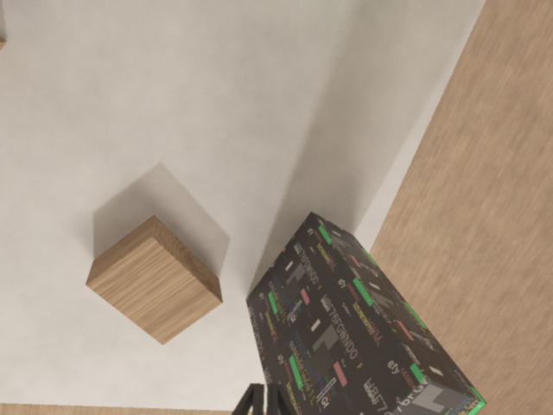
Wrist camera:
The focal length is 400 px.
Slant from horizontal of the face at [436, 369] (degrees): 90
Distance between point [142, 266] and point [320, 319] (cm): 15.4
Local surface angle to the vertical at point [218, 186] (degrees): 90
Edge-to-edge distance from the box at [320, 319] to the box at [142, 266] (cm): 3.9
